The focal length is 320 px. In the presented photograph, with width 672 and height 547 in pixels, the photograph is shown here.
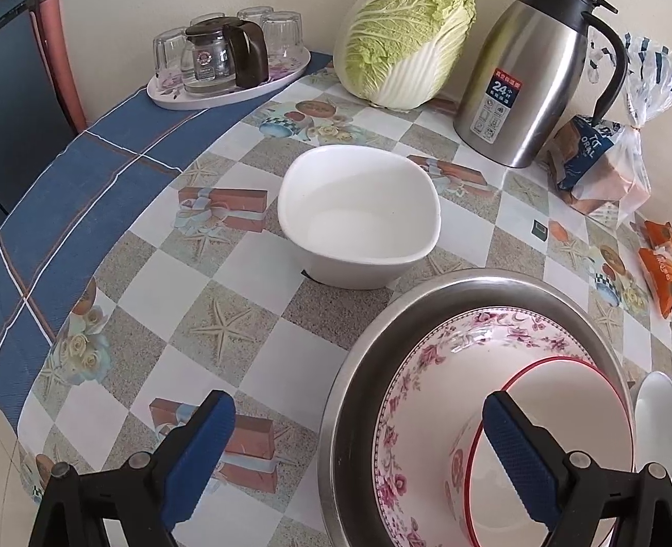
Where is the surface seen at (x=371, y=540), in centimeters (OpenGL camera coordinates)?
(1.5, -12.5, -11.0)

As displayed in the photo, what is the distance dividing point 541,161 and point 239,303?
0.447 metres

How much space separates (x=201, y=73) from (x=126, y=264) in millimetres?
289

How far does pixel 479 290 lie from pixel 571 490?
148 mm

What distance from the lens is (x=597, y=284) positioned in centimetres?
27.0

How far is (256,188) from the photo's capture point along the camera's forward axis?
0.291 metres

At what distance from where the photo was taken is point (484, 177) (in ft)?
1.086

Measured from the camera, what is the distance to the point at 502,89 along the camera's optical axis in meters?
0.281

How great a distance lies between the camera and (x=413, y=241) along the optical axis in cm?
23.7

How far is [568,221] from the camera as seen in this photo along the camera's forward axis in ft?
1.025

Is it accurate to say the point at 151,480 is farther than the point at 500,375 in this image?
No

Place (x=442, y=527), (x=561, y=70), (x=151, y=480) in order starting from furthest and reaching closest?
(x=561, y=70) → (x=442, y=527) → (x=151, y=480)

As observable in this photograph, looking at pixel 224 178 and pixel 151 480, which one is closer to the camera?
pixel 151 480

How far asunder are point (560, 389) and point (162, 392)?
254 millimetres

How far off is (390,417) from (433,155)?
0.299 meters

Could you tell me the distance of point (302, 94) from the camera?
387 millimetres

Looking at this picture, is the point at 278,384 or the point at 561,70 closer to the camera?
the point at 278,384

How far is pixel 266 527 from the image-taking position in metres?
0.151

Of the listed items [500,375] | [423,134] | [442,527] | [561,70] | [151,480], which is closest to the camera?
[151,480]

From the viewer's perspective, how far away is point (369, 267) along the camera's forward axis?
189mm

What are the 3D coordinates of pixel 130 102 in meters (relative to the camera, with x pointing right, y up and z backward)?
(-0.349, 0.296, -0.393)

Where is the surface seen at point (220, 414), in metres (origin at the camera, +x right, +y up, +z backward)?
(-0.040, -0.047, -0.095)
